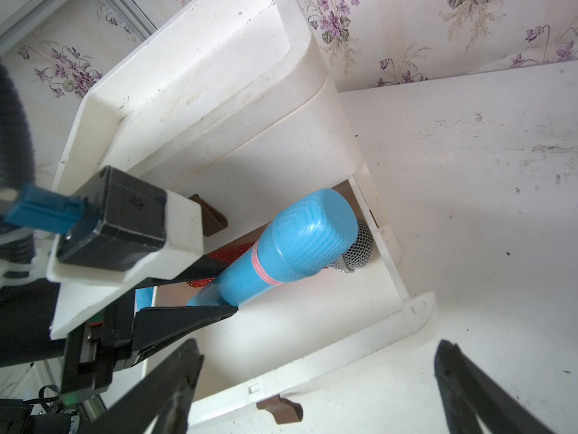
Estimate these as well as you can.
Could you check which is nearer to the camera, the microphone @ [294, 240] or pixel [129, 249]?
pixel [129, 249]
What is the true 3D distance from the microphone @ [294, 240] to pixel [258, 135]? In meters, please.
about 0.073 m
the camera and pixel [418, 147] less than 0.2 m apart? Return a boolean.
false
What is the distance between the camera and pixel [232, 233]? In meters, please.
about 0.236 m
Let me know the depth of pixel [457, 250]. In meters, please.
about 0.272 m
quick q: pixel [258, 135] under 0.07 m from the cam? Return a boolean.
false
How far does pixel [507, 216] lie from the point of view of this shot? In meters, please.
about 0.260 m
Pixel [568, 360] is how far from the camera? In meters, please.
about 0.187 m
